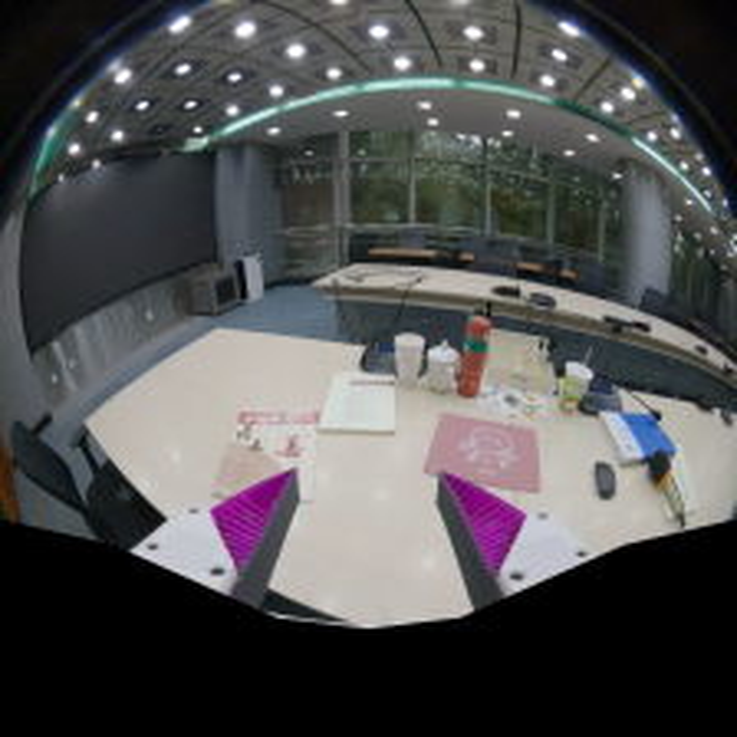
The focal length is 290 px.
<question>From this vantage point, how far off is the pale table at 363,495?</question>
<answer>It's roughly 509mm from the lens.</answer>
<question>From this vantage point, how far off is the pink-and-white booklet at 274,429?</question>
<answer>It's roughly 669mm from the lens.</answer>
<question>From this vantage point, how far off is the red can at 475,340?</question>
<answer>It's roughly 701mm from the lens.</answer>
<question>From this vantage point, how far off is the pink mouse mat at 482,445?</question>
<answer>It's roughly 608mm from the lens.</answer>
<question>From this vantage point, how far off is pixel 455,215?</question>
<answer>It's roughly 4539mm from the lens.</answer>
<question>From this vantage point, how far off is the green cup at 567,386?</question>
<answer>It's roughly 650mm from the lens.</answer>
